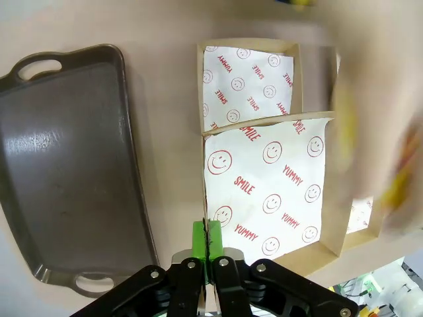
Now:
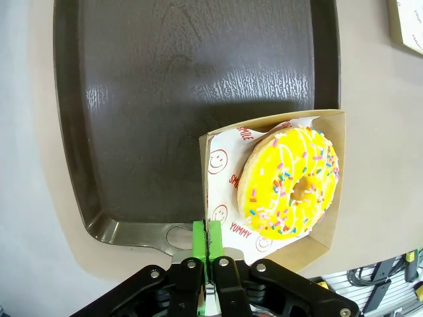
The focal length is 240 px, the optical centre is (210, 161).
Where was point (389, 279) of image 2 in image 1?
hidden
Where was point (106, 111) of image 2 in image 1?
[28, 212]
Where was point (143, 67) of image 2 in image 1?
[39, 189]
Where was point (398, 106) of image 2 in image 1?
hidden
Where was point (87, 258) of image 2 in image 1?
[40, 291]
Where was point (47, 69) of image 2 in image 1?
out of view
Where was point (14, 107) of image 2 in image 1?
out of view
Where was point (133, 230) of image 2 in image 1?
[58, 277]
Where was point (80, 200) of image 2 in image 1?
[26, 259]
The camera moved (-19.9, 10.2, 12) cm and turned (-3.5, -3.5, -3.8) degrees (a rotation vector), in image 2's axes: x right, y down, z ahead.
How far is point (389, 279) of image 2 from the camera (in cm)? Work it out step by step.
In image 1: hidden, so can't triangulate
Depth by eye ≈ 52.9 cm
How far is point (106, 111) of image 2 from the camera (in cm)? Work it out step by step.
In image 1: (28, 212)
Lens distortion: too large to triangulate
Depth by eye ≈ 23.9 cm
